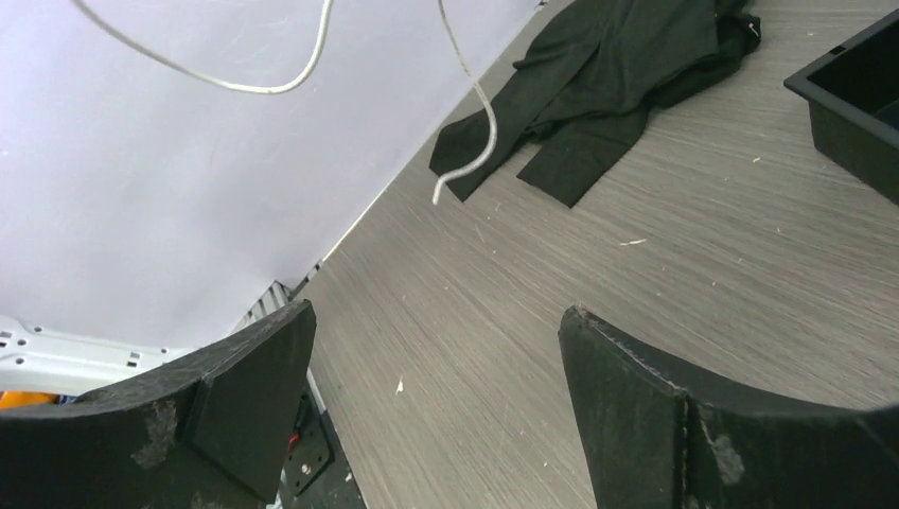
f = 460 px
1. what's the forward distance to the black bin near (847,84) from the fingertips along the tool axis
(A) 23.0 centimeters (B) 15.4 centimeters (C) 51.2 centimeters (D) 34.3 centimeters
(A) 23.0 centimeters
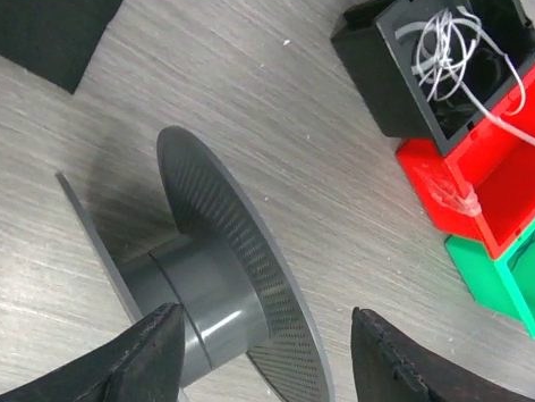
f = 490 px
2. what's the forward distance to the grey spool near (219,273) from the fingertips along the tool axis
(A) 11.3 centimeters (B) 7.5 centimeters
(B) 7.5 centimeters
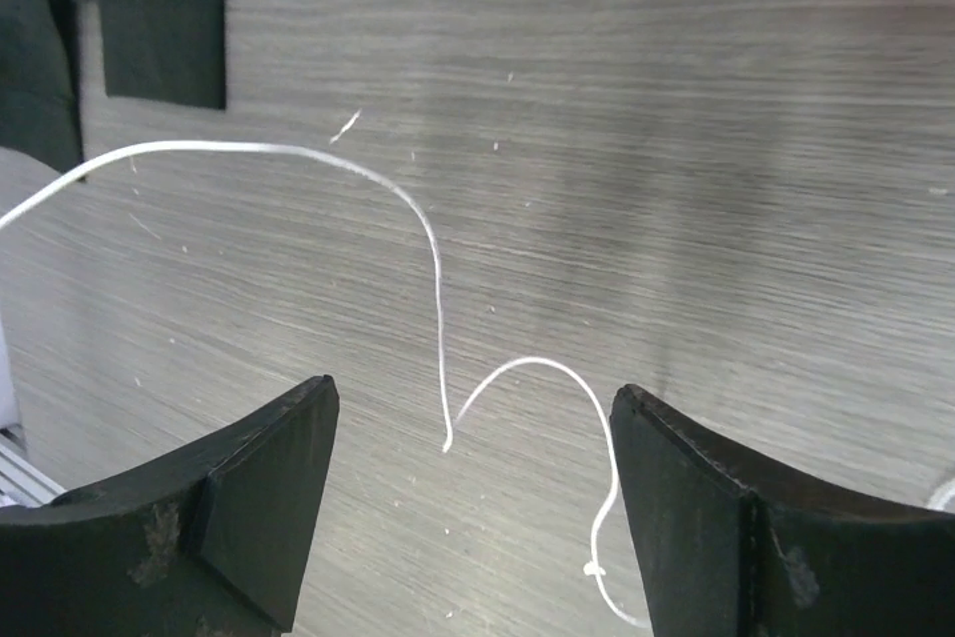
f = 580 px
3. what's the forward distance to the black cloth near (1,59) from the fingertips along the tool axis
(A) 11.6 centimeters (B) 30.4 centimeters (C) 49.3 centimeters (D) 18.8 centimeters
(B) 30.4 centimeters
